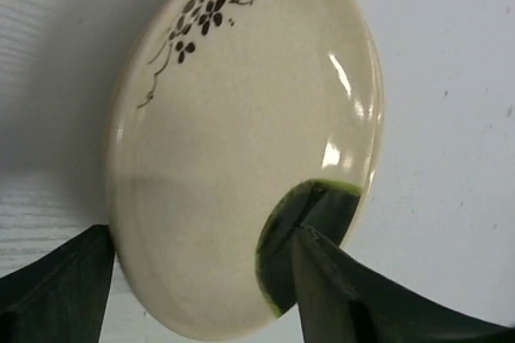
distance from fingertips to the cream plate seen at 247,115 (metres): 0.07
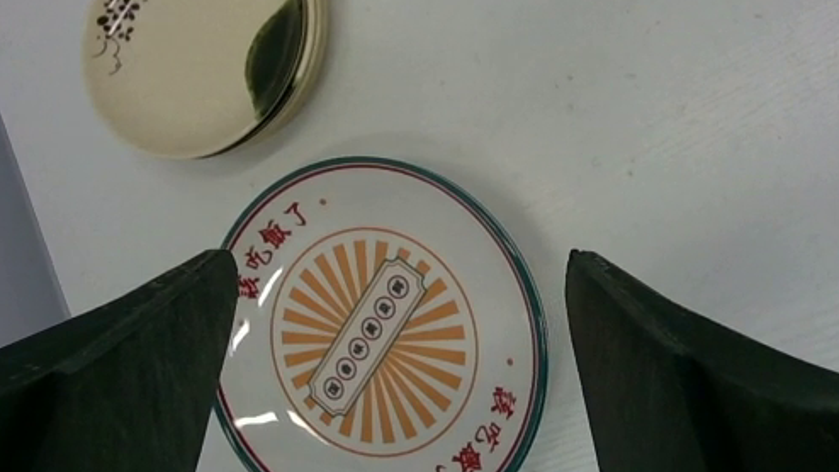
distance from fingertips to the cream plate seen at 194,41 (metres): 0.31
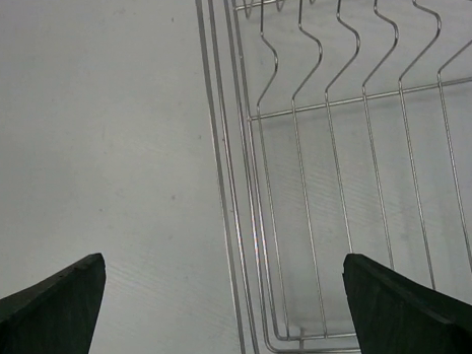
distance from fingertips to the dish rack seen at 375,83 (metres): 0.28
